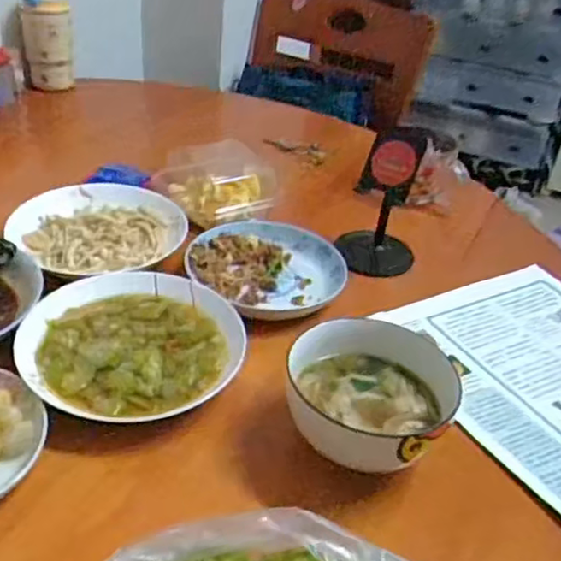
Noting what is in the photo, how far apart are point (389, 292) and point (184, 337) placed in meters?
0.429

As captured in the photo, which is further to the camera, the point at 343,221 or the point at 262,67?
the point at 262,67

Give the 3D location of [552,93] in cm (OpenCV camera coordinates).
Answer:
(101.2, -69.8, 257.1)

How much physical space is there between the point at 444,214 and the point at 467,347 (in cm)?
29.9

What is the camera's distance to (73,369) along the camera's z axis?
0.578 metres

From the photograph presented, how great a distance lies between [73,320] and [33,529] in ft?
0.688

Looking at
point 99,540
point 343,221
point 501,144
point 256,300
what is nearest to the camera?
point 99,540

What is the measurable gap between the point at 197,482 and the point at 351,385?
0.505 feet

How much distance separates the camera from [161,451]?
1.789 ft

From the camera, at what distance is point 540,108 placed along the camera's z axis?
8.587ft

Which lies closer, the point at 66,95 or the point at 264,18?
the point at 66,95

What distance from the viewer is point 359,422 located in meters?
0.536

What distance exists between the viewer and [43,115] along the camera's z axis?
1246mm

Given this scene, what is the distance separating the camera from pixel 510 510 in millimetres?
527

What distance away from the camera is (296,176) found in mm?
1131

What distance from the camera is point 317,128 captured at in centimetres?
111.3

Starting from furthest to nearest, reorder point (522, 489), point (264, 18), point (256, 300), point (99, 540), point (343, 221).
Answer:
point (264, 18), point (343, 221), point (256, 300), point (522, 489), point (99, 540)

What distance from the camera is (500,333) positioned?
71.6 cm

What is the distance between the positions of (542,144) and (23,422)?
2.571 meters

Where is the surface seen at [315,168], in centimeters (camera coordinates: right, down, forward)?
(5.5, -18.3, 109.8)

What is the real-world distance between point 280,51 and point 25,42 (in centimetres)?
64.5

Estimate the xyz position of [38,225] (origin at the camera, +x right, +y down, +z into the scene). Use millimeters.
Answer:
(-292, -66, 774)

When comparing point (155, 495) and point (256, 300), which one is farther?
point (256, 300)
